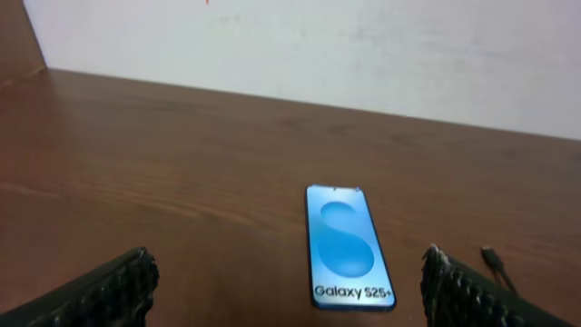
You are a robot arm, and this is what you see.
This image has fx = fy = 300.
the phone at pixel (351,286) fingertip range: 7.5in
